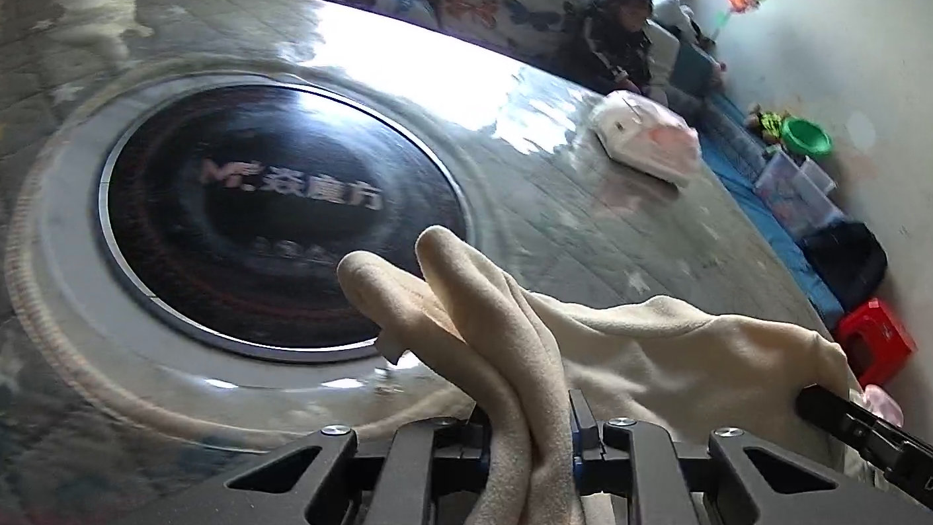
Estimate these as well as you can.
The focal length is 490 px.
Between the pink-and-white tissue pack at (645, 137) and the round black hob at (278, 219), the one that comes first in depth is the round black hob.
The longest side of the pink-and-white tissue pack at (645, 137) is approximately 13.9 cm.
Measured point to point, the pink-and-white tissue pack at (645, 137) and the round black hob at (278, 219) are 39.5 cm apart.
